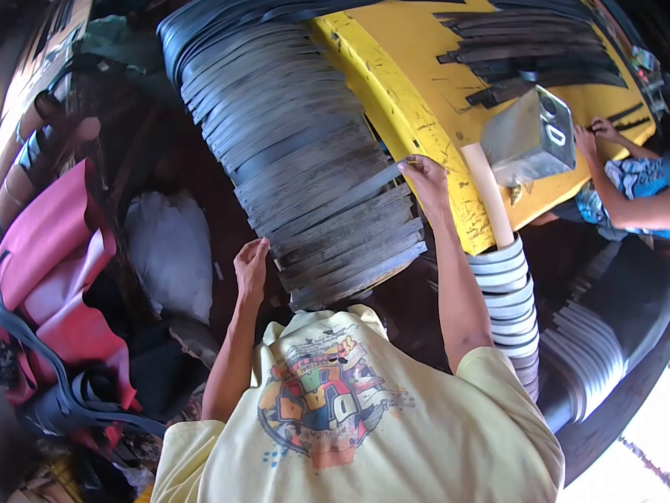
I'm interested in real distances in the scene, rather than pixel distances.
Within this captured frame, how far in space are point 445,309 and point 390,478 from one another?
311 millimetres

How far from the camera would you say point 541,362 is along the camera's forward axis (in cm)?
77.6

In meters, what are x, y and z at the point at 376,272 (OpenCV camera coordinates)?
(0.091, 0.046, 0.597)

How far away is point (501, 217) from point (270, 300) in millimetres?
1081

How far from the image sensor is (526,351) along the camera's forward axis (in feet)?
1.921

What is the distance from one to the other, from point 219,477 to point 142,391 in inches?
24.18

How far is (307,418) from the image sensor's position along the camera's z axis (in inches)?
10.26

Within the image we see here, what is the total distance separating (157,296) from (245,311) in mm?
938

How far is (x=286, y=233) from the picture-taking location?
57.9cm

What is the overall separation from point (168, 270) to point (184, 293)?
13.6cm

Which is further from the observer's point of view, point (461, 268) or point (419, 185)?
point (419, 185)

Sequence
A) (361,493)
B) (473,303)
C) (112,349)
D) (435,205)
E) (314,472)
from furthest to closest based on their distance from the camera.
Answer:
(112,349), (435,205), (473,303), (314,472), (361,493)

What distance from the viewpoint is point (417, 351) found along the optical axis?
4.660 feet

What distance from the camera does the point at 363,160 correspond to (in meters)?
0.559

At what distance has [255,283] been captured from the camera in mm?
486

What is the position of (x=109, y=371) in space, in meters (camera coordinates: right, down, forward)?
(-0.667, 0.339, 0.546)

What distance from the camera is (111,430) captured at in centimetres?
52.0

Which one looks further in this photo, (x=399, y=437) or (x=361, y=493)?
(x=399, y=437)

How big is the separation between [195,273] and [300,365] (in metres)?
1.020

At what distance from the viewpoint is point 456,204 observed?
575 mm

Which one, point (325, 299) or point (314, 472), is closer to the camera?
point (314, 472)

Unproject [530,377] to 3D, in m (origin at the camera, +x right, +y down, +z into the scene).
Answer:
(0.571, 0.346, 0.580)

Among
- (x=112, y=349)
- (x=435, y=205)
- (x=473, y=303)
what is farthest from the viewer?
(x=112, y=349)
